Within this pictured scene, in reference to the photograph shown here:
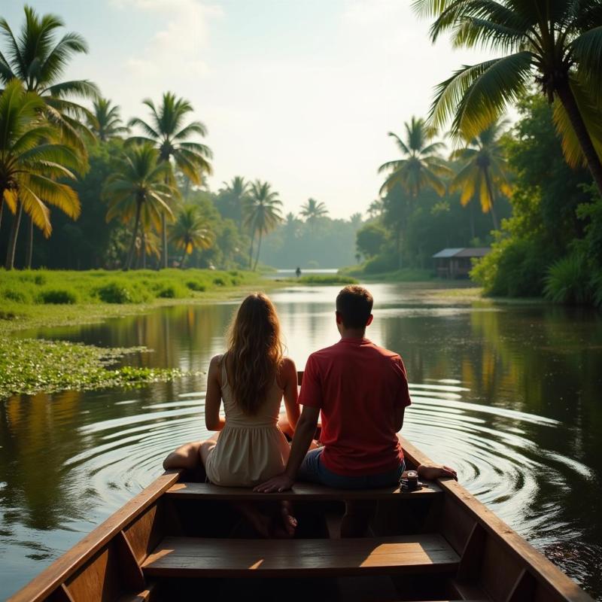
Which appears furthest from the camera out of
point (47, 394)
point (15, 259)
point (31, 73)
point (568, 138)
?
point (15, 259)

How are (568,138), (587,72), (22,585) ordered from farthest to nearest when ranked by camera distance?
(568,138) → (587,72) → (22,585)

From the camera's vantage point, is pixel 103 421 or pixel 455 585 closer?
pixel 455 585

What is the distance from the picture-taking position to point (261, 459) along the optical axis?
4234 mm

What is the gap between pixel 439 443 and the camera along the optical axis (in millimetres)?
7793

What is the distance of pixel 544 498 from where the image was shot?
5.88 meters

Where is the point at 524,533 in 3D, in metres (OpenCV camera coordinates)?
(1.57, 1.64, 5.08)

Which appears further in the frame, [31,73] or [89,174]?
[89,174]

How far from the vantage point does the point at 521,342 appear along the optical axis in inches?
655

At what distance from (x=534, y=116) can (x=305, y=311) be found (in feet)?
40.9

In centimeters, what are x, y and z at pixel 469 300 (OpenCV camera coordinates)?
(807, -2, 3441)

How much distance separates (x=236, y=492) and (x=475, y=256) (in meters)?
59.3

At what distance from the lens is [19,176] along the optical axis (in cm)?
2441

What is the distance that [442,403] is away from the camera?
32.3 ft

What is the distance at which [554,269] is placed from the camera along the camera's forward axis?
29141mm

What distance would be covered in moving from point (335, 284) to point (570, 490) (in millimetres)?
55814

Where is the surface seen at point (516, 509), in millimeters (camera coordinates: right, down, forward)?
(1684, 1625, 5625)

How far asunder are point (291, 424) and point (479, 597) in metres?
1.70

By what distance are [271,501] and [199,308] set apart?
27.6 m

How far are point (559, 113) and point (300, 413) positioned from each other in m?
13.2

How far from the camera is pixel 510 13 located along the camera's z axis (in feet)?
49.1

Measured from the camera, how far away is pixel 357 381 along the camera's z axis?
3.97 meters

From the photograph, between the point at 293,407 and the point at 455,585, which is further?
the point at 293,407
